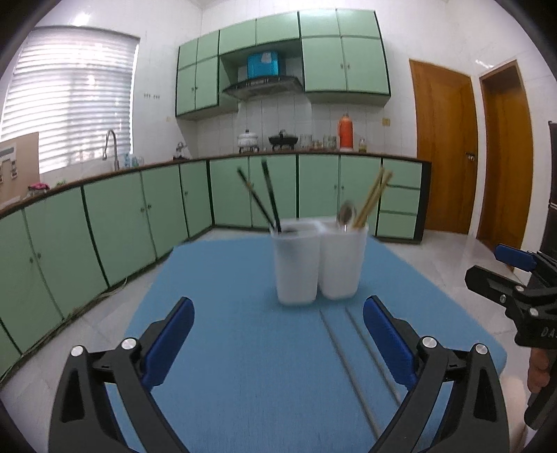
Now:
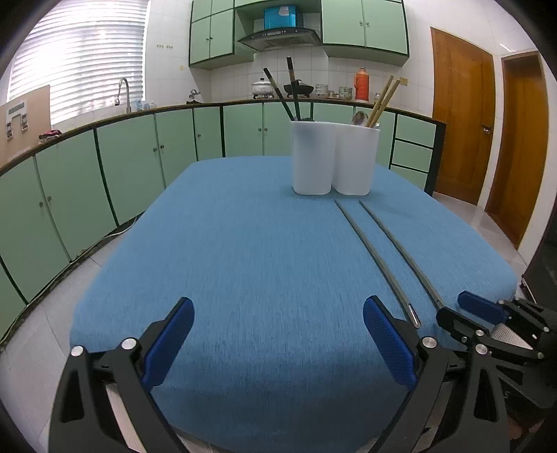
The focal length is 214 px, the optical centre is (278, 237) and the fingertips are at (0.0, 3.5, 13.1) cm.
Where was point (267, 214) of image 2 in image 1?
[250, 340]
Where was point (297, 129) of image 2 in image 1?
[278, 244]
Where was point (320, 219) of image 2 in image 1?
[304, 342]
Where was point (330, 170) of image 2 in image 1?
[315, 278]
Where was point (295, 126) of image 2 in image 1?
[276, 242]
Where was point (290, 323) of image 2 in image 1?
out of view
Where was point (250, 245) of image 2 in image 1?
[236, 384]
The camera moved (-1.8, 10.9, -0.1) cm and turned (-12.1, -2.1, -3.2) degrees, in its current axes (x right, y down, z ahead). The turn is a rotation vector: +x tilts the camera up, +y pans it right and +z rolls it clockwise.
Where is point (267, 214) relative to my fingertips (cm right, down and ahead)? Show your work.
Match in image 1: (250, 340)
Lens distortion: too large to triangulate
Estimated depth ≈ 28.8 cm
Right of the camera ≈ -1.6 cm
Down from the camera ≈ -3.0 cm
Offset = (right, down, depth) - fingertips = (-1.6, -3.0, 28.8) - (0.0, 3.5, 13.1) = (-1.6, -6.5, 15.7) cm
Would closing now pinch that exact spot? no
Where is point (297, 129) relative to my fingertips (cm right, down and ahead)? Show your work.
Match in image 1: (278, 244)
Lens distortion: too large to triangulate
Estimated depth ≈ 29.3 cm
Right of the camera ≈ 2.7 cm
Down from the camera ≈ -16.3 cm
Offset = (right, down, depth) - fingertips = (2.7, -16.3, 29.3) - (0.0, 3.5, 13.1) = (2.7, -19.8, 16.2) cm
Would closing now pinch that exact spot? no
